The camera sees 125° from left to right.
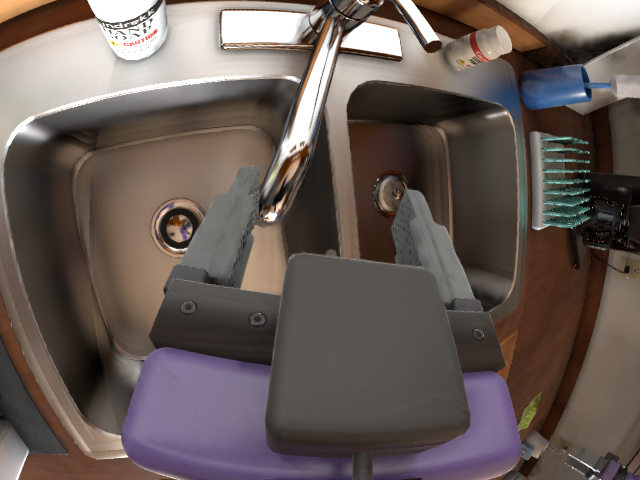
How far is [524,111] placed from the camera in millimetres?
449

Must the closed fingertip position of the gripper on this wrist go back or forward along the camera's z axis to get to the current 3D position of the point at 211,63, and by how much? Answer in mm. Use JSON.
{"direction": "forward", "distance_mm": 79}

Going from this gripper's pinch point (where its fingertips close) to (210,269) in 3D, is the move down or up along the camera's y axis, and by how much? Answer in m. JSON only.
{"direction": "down", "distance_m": 0.032}

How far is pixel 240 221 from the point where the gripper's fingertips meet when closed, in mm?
60

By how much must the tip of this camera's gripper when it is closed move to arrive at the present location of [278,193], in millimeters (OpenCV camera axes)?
(-29, -4, 5)

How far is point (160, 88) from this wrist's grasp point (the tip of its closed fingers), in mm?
210

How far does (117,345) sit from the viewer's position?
38.4 cm

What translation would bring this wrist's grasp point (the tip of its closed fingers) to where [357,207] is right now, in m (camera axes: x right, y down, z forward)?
(0.062, -0.036, 0.364)

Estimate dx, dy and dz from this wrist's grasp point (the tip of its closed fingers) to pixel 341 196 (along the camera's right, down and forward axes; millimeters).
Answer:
(18, -24, 156)

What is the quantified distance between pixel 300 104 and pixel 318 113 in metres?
0.013

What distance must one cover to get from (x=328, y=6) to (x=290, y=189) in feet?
0.597

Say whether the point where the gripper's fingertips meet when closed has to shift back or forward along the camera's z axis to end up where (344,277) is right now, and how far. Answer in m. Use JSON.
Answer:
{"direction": "back", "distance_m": 0.103}

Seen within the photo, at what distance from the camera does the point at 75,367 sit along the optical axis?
250 millimetres

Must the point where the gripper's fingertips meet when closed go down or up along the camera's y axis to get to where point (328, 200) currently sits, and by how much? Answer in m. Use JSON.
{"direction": "up", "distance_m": 0.022}

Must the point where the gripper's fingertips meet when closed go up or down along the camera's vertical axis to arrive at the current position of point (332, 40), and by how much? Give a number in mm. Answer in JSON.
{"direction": "up", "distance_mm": 136}

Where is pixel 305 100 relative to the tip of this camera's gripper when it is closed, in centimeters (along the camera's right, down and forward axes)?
(-1.5, -6.5, 1.3)

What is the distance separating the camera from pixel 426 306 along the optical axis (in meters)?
0.051

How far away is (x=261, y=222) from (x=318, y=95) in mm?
89

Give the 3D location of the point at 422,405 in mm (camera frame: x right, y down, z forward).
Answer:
(15, 24, 36)

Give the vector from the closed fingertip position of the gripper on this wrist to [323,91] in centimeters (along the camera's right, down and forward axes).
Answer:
(-0.3, -7.6, 2.1)
